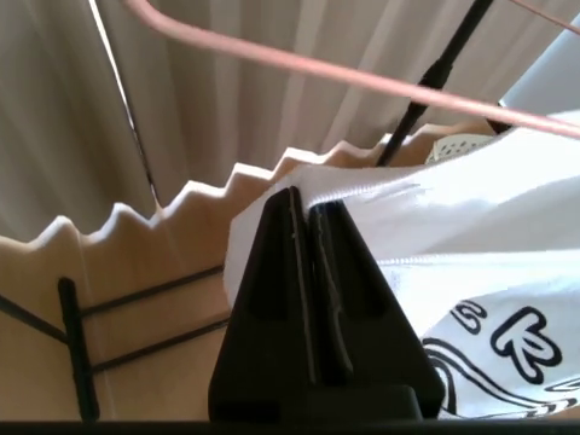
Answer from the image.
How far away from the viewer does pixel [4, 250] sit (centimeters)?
About 114.3 cm.

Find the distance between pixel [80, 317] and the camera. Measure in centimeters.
Maybe 110.3 cm.

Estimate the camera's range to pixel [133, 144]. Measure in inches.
Pixel [133, 144] sits about 37.3 in away.

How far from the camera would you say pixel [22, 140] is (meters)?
Roughly 0.809 m.

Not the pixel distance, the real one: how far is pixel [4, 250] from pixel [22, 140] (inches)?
20.5 in

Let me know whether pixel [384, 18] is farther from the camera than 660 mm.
yes

